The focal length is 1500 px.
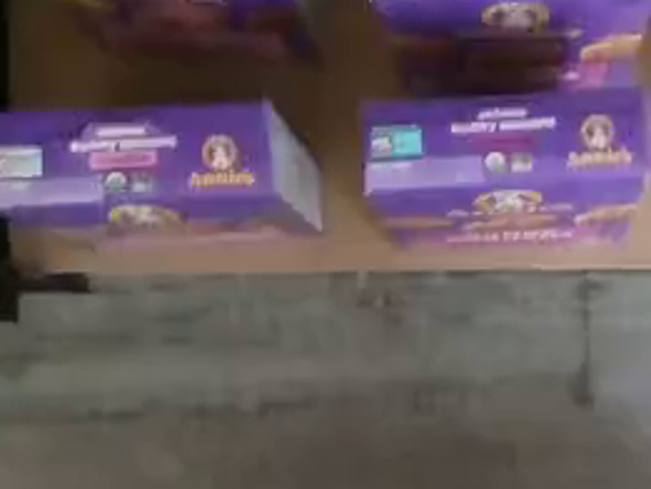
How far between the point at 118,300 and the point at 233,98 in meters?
0.165

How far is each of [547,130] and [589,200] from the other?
66 millimetres

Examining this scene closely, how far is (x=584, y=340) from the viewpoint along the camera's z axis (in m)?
0.973

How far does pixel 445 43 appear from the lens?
810mm

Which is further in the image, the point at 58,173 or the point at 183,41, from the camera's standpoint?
the point at 183,41

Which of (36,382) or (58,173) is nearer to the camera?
(58,173)

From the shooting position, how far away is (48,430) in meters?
1.014

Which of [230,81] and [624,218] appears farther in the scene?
[230,81]

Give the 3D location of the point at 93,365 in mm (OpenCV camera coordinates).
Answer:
(-151, 80, 1016)

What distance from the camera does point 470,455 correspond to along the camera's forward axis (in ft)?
3.193

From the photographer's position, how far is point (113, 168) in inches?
29.13

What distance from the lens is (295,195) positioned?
81.0 centimetres

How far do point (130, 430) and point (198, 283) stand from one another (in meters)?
0.106

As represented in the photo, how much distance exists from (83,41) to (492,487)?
378mm

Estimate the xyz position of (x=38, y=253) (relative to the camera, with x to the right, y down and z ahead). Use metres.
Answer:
(-0.174, 0.007, 0.961)

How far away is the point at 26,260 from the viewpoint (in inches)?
38.12

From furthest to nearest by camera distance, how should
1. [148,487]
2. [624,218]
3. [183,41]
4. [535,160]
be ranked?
[148,487], [183,41], [624,218], [535,160]

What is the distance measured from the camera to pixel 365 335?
994 mm

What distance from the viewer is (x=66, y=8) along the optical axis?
96.8 cm

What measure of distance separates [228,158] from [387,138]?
0.076 m

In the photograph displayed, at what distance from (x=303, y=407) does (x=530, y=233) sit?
22.4cm

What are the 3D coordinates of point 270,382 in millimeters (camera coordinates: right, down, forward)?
(-37, 91, 998)

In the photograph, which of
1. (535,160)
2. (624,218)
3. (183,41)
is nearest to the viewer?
(535,160)
